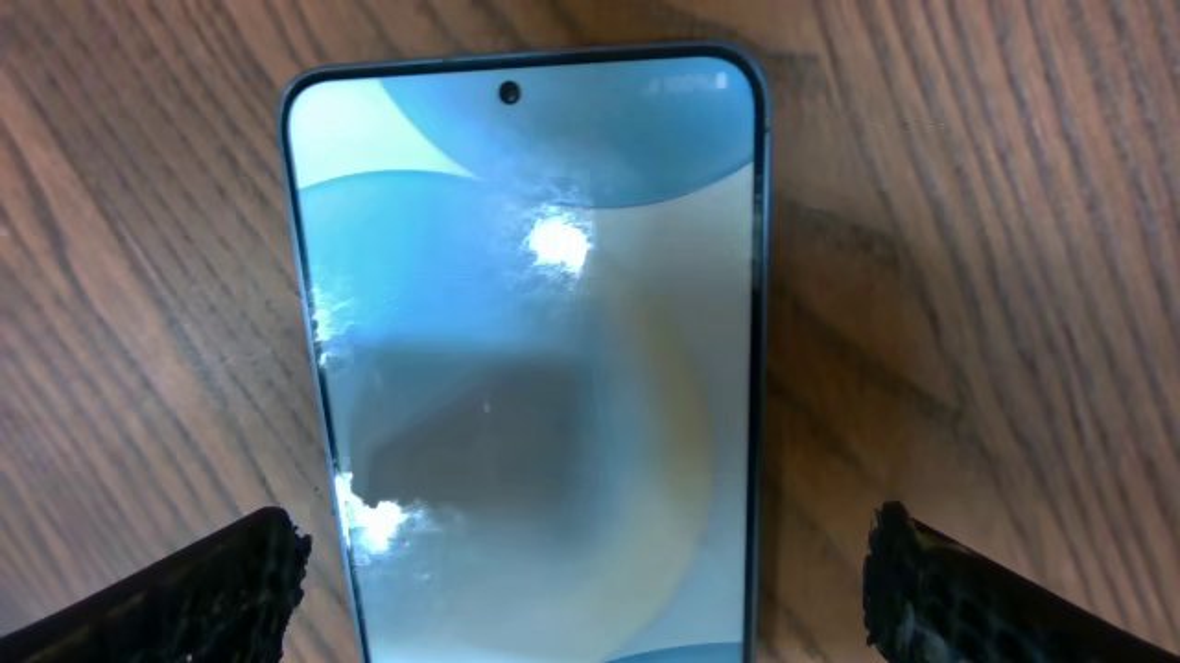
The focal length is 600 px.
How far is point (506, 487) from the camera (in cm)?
10.4
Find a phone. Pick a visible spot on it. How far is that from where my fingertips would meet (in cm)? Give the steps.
Where the fingertips would meet: at (585, 544), depth: about 9.5 cm
Phone: at (526, 190), depth: about 9.2 cm
Ahead = object depth - fingertip depth = 9.2 - 9.5 = -0.3 cm
Right of the fingertips: about -0.9 cm
Down from the fingertips: about -5.5 cm
Total distance = sqrt(ahead^2 + right^2 + down^2) = sqrt((-0.3)^2 + (-0.9)^2 + (-5.5)^2) = 5.6 cm
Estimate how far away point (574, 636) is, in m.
0.110
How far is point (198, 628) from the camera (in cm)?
7.4
